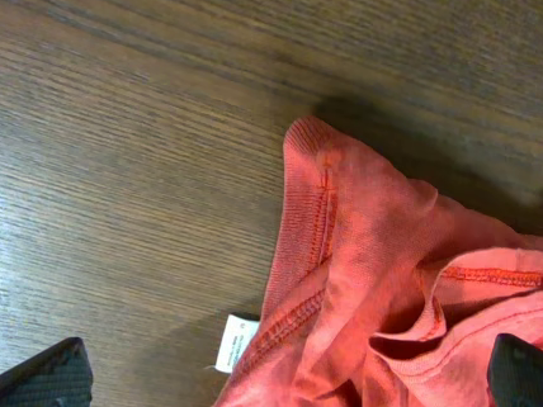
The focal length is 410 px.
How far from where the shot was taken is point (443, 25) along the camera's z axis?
0.152 m

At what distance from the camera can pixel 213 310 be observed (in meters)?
0.191

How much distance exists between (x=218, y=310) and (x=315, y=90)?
10.7 centimetres

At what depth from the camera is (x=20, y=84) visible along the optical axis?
0.154 metres

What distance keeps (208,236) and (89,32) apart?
8.8cm

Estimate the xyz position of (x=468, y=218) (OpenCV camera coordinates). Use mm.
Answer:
(76, 6, 154)

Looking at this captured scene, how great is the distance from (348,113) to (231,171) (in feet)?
0.171

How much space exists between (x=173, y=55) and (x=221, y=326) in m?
0.120

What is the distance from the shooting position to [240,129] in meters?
0.163

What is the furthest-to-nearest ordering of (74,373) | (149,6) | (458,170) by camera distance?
(458,170) → (149,6) → (74,373)

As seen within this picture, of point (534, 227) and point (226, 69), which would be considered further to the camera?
point (534, 227)

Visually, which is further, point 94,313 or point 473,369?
point 94,313

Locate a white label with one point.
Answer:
[235,342]

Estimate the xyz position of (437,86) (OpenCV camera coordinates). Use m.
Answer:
(0.065, -0.046, 0.160)

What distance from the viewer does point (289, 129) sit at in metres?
0.150

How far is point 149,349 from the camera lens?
0.198 metres

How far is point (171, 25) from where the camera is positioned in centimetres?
14.9

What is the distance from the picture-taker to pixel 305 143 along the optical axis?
145 millimetres
